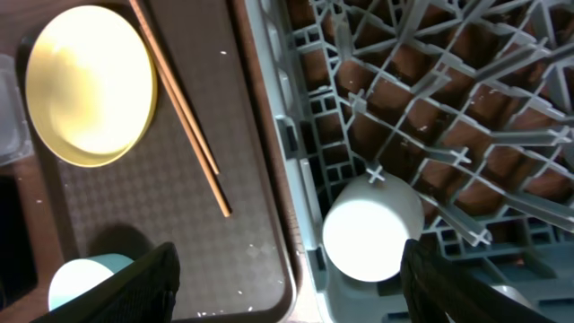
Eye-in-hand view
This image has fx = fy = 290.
(1) To bring the cup near [375, 215] within the gripper's grasp, should the gripper travel toward the camera image's left side?
Solution: no
(2) In the camera's view, which direction should the gripper travel to get farther from the cup near [375, 215], right or left?
Solution: left
